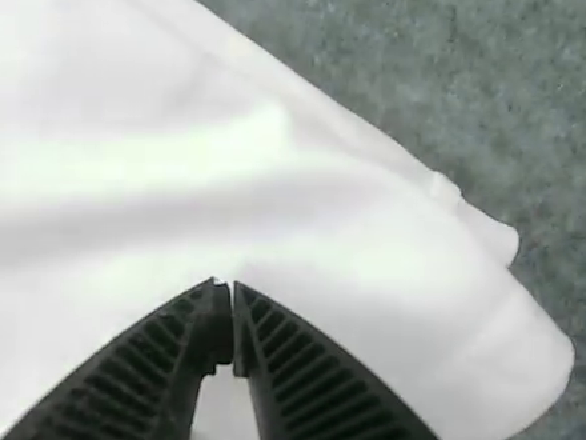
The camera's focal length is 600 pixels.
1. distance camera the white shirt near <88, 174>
It's roughly 13.5 centimetres from the lens.
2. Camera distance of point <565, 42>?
Its depth is about 14.9 centimetres.
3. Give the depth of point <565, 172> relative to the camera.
Close to 15.7 centimetres.
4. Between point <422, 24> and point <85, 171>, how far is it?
roughly 8.7 centimetres
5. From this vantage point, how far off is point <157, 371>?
That's 10.2 centimetres.
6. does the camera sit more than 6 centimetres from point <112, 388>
yes
